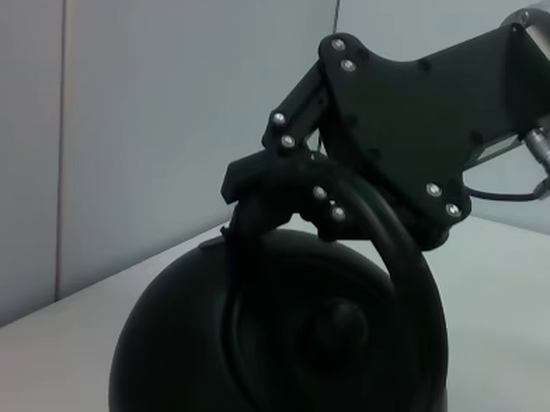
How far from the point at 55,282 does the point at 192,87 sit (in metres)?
0.190

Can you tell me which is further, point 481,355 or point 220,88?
point 220,88

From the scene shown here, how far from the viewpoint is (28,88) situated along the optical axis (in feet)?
1.698

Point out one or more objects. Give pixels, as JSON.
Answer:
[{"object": "handle", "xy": [394, 250]}]

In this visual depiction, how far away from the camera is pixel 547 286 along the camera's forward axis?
27.82 inches

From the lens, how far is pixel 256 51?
75.0cm

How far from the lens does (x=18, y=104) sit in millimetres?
514

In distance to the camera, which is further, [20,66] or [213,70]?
[213,70]

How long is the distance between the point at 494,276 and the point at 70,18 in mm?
401

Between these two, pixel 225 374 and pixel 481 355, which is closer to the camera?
pixel 225 374

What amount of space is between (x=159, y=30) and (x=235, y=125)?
0.502ft

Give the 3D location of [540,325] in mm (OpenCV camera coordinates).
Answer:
(197, 89, 631)

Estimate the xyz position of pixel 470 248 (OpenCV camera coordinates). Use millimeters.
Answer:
(179, 39, 778)

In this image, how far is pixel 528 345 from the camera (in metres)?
0.597

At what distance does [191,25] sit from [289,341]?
0.418 m

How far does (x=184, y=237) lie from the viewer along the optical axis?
2.384 ft

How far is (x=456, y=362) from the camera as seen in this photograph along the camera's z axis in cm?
56.3

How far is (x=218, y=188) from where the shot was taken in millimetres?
756
